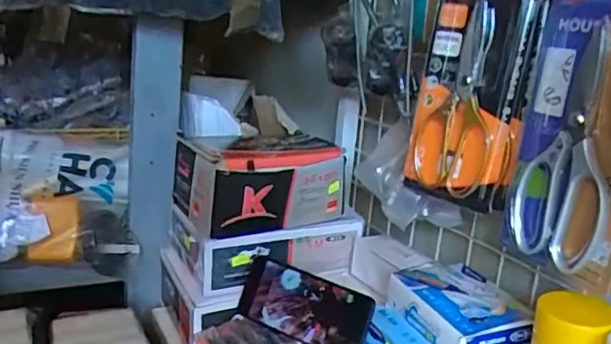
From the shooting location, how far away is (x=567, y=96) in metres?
0.50

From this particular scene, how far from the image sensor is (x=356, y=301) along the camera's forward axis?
0.65 metres

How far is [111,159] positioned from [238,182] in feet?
0.85

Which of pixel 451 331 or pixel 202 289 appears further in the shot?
pixel 202 289

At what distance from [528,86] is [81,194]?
1.933ft

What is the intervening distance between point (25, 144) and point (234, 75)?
1.440 feet

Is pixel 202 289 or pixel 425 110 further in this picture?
pixel 202 289

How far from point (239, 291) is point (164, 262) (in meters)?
0.16

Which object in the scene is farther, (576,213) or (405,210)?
(405,210)

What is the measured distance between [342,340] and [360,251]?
0.500 feet

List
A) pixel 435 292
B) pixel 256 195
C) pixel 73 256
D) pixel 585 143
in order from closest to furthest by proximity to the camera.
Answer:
pixel 585 143
pixel 435 292
pixel 256 195
pixel 73 256

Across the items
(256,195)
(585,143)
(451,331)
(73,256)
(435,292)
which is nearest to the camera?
(585,143)

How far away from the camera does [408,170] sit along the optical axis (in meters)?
0.65

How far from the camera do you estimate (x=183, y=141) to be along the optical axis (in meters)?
0.74

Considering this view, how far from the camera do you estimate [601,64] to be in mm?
471

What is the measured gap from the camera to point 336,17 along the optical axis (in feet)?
2.64

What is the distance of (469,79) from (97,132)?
2.162ft

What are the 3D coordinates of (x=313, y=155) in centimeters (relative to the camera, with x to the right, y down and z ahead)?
(1.1, -2.1, 74.5)

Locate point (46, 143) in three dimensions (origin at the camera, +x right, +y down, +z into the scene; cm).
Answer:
(-36.7, -4.0, 84.0)

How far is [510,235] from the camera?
533 millimetres

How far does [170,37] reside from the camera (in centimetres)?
79.8

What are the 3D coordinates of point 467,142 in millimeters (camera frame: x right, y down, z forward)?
(168, -31, 589)

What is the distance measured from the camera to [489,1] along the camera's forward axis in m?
0.58
